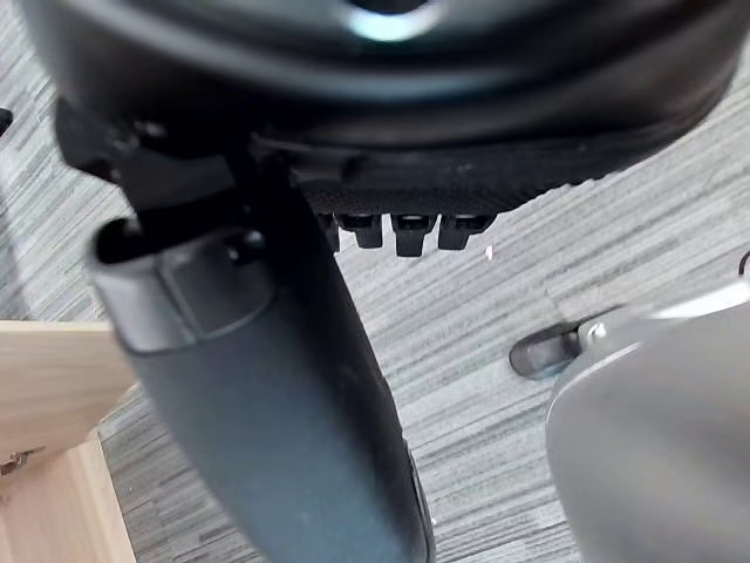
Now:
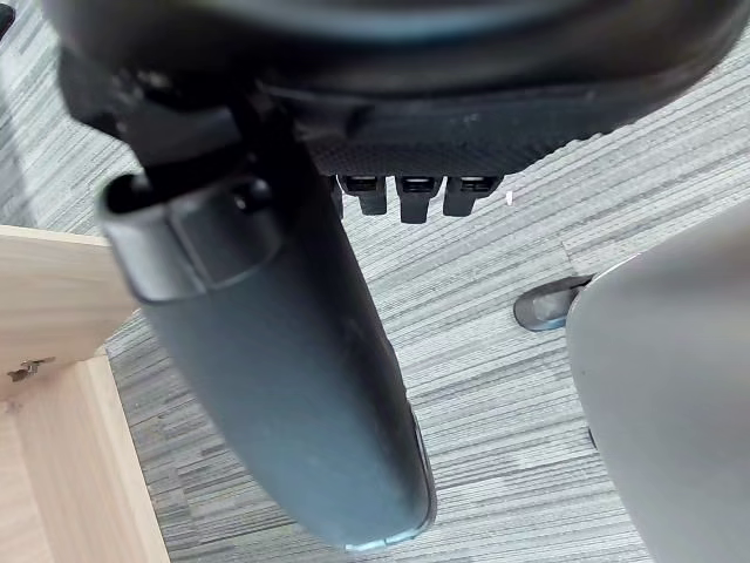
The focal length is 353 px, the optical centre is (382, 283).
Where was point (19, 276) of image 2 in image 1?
[13, 369]
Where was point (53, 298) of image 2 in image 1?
[46, 387]
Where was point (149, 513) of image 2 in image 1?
out of view
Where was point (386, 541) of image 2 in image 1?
out of view
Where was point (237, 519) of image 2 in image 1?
out of view
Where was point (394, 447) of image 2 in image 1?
on the gripper
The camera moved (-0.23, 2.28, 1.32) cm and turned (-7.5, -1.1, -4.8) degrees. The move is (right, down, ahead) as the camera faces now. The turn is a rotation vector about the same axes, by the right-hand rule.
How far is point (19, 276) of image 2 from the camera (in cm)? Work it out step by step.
Same point in image 1: (13, 369)
Lens distortion: too large to triangulate
Estimated depth ~ 49.4 cm
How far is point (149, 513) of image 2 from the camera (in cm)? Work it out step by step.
Same point in image 1: out of view, so can't triangulate
Estimated depth ~ 84.4 cm
